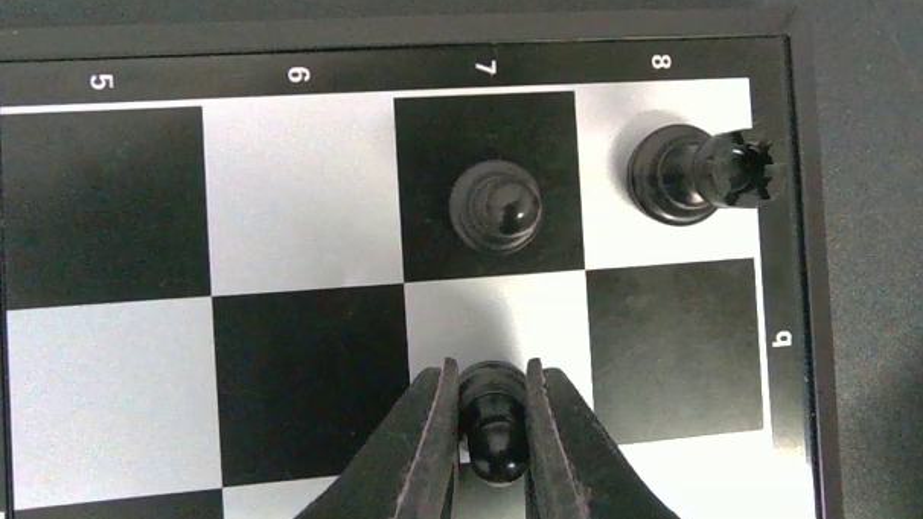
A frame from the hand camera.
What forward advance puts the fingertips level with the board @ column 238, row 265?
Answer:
Estimated 1.1 centimeters.
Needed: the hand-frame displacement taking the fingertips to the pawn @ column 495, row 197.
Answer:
0.0 centimeters to the right, 3.5 centimeters up and 0.1 centimeters forward to reach the pawn @ column 495, row 197.
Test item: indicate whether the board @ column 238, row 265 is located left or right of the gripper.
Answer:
Left!
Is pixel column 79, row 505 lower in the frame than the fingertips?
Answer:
Yes.
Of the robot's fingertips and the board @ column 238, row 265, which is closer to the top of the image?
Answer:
The board @ column 238, row 265 is closer to the top edge than the robot's fingertips.
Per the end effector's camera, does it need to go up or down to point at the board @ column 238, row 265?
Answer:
Nudge it up.
